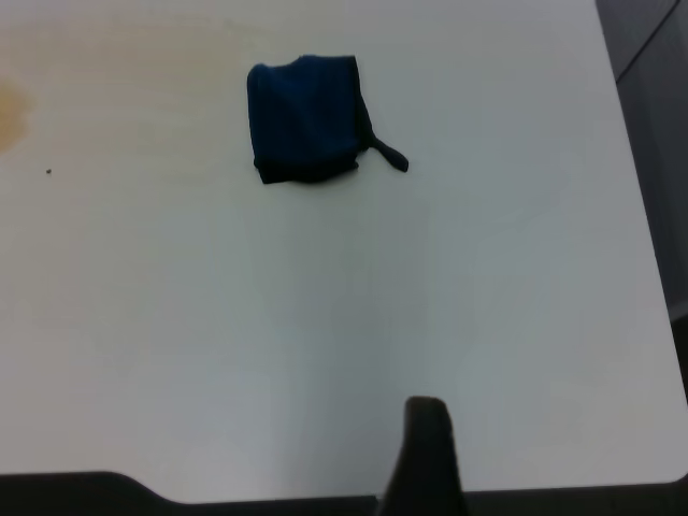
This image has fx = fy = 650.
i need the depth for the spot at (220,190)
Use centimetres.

56.8 cm.

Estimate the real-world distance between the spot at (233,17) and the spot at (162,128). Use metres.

~0.144 m

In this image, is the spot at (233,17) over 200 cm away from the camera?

Nope.

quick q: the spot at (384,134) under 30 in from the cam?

Yep.

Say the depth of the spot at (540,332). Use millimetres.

Approximately 544 mm.

